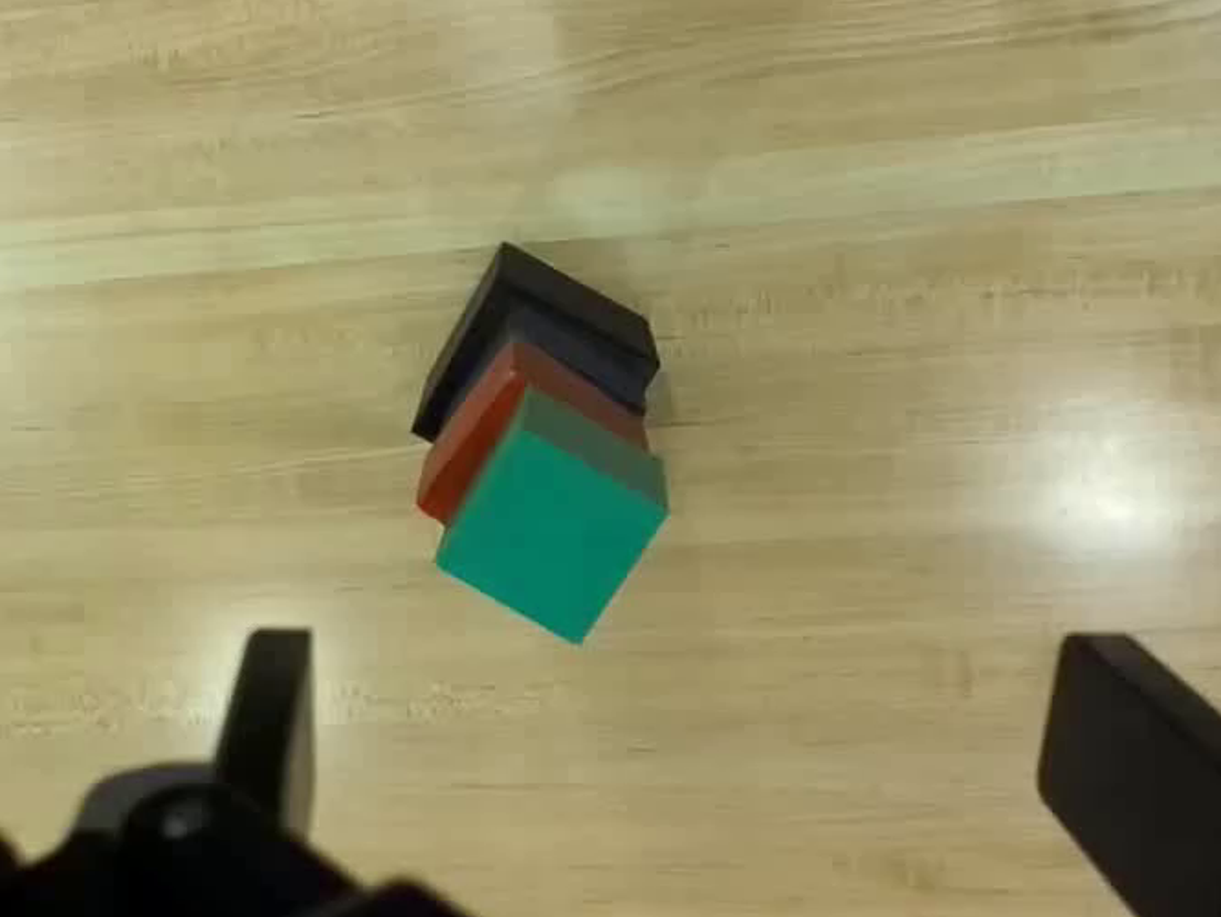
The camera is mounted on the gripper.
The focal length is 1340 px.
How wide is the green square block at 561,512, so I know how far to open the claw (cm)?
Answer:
5.1 cm
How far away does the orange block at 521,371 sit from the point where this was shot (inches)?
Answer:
It's roughly 15.7 in from the lens.
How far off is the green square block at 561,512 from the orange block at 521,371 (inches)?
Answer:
About 1.8 in apart.
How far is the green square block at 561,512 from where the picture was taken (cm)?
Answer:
About 38.0 cm from the camera.
